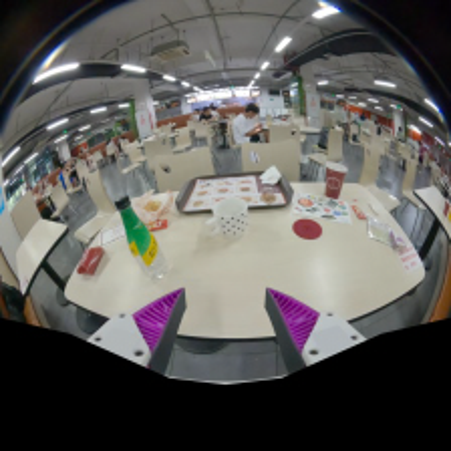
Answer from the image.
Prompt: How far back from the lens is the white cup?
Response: 41.6 centimetres or so.

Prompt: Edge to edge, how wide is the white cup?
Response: I'd put it at 8.4 centimetres.

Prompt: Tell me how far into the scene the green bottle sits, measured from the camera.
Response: Estimated at 32.8 centimetres.

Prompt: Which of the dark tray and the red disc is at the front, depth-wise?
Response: The red disc is closer to the camera.

